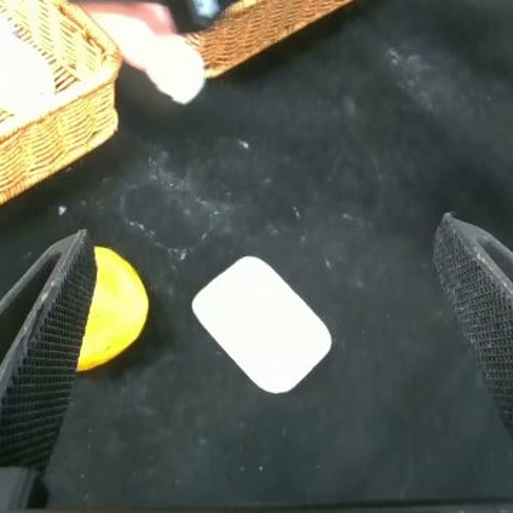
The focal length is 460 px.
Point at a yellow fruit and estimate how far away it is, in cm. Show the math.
Location: (117, 315)
Endpoints: (109, 359), (125, 259)
Span in the image = sqrt((125 - 109)^2 + (359 - 259)^2) = 101 px
Physical span: about 5.9 cm
Depth = focal length * physical span / span in the image = 460 * 5.9 / 101 = 26.9 cm
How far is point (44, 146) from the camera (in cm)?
31.2
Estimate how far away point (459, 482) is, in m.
0.301
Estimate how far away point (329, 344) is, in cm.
32.4
